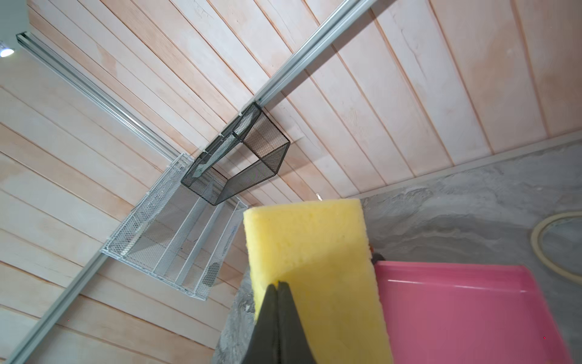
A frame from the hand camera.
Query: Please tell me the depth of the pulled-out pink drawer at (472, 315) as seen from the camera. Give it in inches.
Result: 8.2 inches
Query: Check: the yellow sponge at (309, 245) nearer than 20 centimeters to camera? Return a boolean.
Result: true
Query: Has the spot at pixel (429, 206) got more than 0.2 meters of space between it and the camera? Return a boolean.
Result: true
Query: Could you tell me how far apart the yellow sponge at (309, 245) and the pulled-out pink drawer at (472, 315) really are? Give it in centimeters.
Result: 23.6 centimeters
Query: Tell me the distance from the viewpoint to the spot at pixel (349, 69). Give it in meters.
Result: 0.413 meters
